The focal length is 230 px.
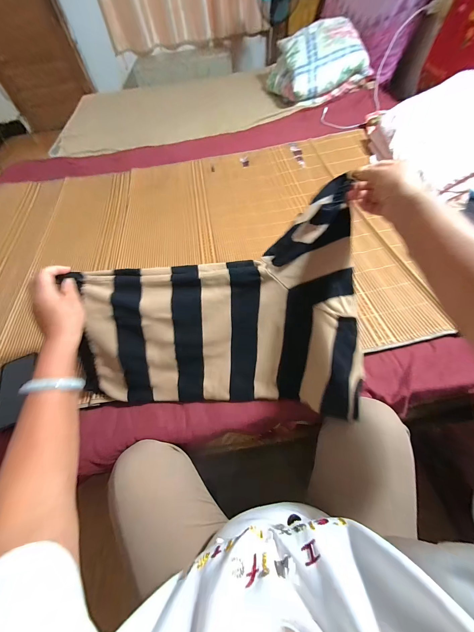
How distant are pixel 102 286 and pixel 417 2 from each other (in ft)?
5.784

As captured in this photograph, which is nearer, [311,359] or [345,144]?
[311,359]

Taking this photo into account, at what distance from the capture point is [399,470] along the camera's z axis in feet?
1.267

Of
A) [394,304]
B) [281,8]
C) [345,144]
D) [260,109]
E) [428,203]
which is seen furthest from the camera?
[281,8]

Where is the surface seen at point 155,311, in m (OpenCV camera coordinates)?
(-0.147, -0.009, 0.419)

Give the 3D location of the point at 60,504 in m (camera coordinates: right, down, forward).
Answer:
(-0.212, 0.227, 0.280)

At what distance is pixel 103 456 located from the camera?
1.423 feet

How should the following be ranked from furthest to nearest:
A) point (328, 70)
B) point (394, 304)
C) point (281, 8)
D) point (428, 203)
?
point (281, 8) → point (328, 70) → point (394, 304) → point (428, 203)

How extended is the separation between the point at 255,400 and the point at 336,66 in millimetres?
1521

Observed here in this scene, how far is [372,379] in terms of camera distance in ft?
1.621

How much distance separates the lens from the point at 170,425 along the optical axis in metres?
0.458

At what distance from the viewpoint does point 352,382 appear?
1.423 ft

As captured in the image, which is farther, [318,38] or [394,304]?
[318,38]

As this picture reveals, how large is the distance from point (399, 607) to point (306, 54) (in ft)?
5.747

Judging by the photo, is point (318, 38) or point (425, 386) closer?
point (425, 386)

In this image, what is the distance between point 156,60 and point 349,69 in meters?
1.652

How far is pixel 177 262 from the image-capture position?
704mm

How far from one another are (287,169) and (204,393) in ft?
3.005

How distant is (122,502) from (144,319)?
29.4 centimetres

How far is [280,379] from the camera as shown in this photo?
18.30 inches

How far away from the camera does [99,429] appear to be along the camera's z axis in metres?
0.455

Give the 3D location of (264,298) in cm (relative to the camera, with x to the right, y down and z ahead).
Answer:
(5.5, -3.4, 45.4)

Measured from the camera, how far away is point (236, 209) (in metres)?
0.838
